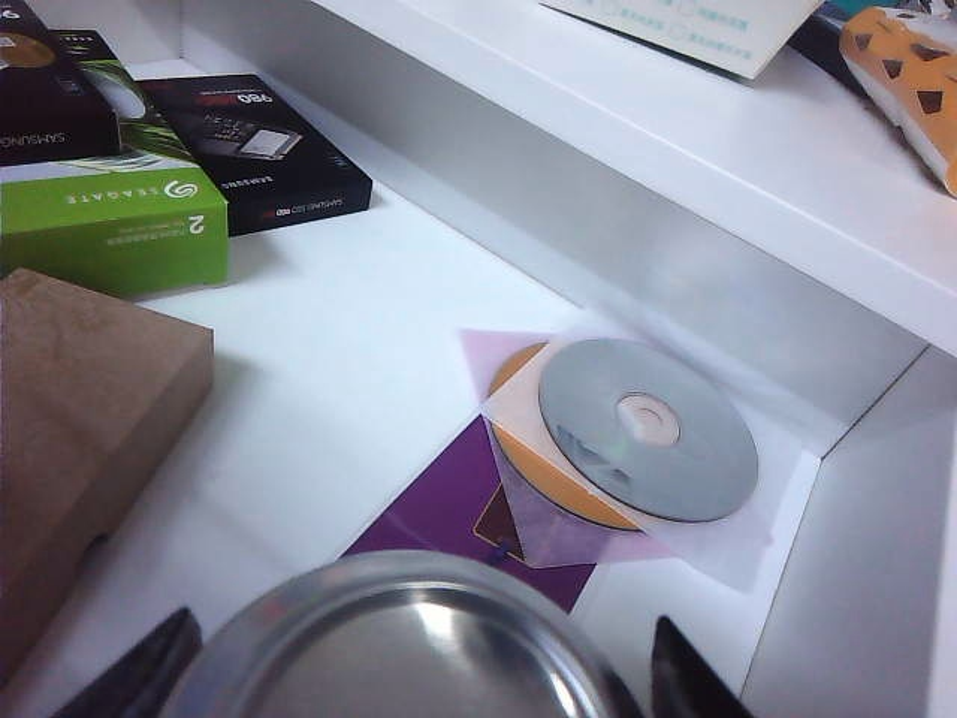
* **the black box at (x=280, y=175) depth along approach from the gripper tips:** 329 mm
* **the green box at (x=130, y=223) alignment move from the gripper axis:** left by 148 mm, down by 23 mm
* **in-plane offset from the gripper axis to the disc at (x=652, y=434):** right by 89 mm, down by 133 mm
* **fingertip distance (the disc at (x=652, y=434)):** 267 mm
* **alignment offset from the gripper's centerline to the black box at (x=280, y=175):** left by 118 mm, down by 36 mm
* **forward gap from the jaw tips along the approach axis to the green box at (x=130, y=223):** 214 mm
